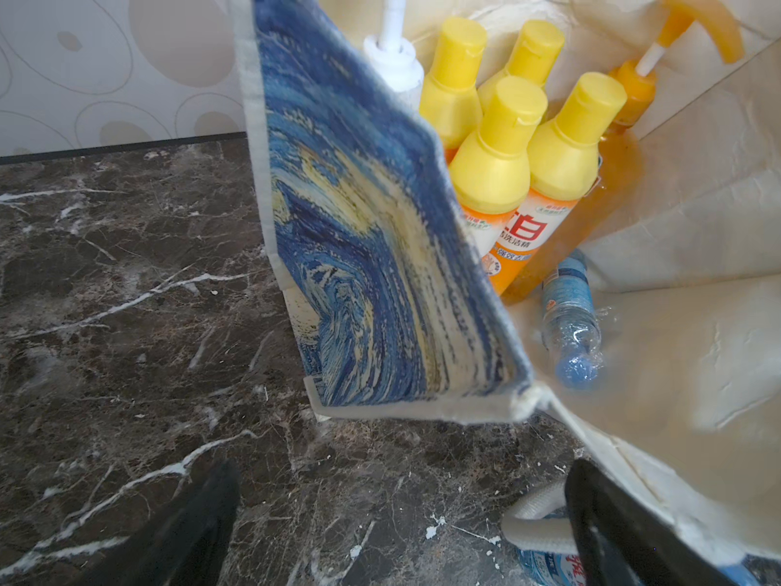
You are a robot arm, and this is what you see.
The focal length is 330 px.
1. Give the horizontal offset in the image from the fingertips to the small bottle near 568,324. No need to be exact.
right by 0.15 meters
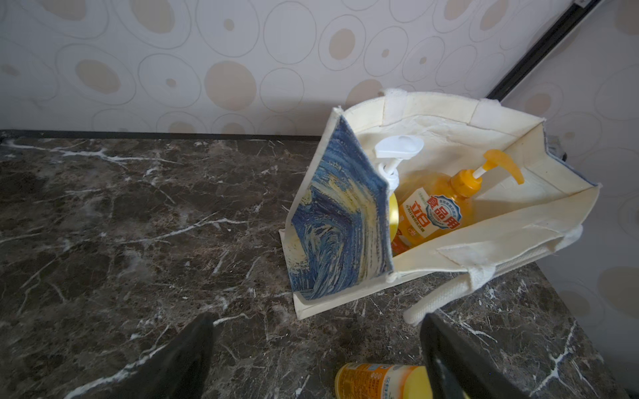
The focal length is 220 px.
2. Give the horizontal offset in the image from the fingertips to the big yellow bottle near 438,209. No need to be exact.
right by 0.18 meters
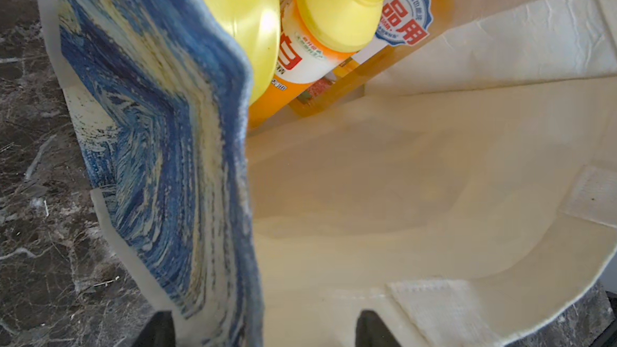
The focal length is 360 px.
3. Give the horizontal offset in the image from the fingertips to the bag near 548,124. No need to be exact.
right by 0.21 meters
